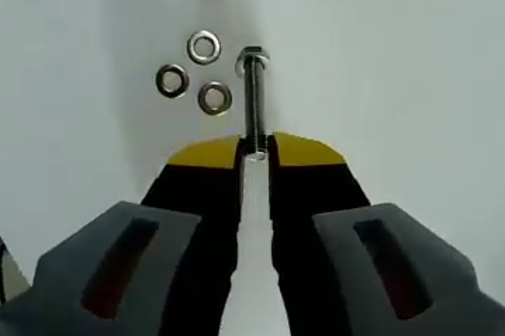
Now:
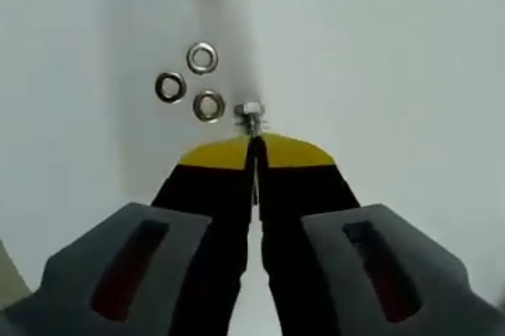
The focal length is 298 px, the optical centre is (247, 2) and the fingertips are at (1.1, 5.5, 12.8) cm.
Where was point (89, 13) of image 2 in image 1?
[83, 10]
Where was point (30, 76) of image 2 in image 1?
[27, 81]
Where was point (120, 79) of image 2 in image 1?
[121, 77]
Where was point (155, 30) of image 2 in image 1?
[152, 21]
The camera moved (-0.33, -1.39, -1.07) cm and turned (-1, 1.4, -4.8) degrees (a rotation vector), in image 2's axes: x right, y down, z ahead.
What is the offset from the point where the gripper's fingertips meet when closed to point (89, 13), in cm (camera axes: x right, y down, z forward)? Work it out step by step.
Same point in image 1: (83, 10)
Lens distortion: too large to triangulate
Depth ~ 17.2 cm
Right of the camera ~ -10.2 cm
Down from the camera ~ 0.7 cm
From the fingertips = (right, down, depth) - fingertips = (-10.2, 0.7, 17.2) - (1.1, 5.5, 12.8) = (-11.3, -4.8, 4.4) cm
Is that point where the fingertips would close? no
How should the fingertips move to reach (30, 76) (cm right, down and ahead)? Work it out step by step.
Same point in image 1: (27, 81)
Lens distortion: too large to triangulate
Depth ~ 15.8 cm
Right of the camera ~ -14.8 cm
Down from the camera ~ 5.1 cm
From the fingertips = (right, down, depth) - fingertips = (-14.8, 5.1, 15.8) - (1.1, 5.5, 12.8) = (-15.9, -0.4, 3.0) cm
Is that point where the fingertips would close? no
